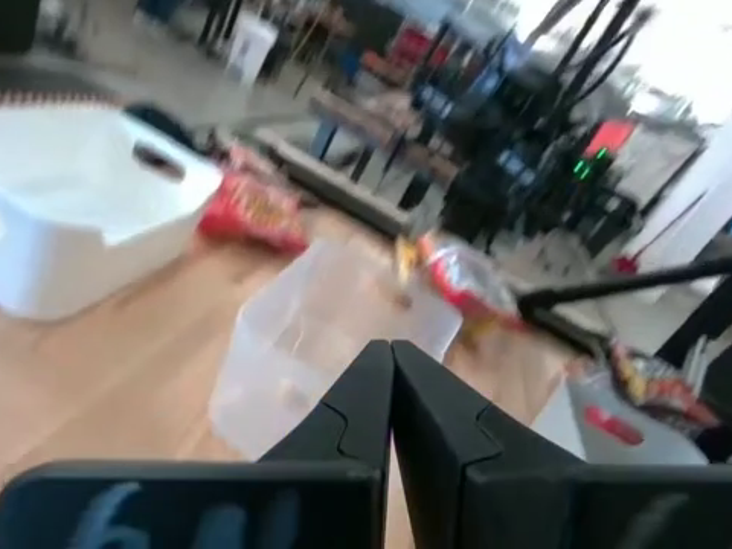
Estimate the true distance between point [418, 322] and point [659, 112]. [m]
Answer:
5.69 m
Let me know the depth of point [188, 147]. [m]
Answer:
0.62 m
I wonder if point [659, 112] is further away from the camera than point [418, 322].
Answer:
Yes
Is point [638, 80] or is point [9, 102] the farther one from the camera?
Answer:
Point [638, 80]
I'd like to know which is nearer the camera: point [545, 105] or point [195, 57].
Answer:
Point [545, 105]
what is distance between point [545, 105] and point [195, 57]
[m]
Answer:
5.50 m
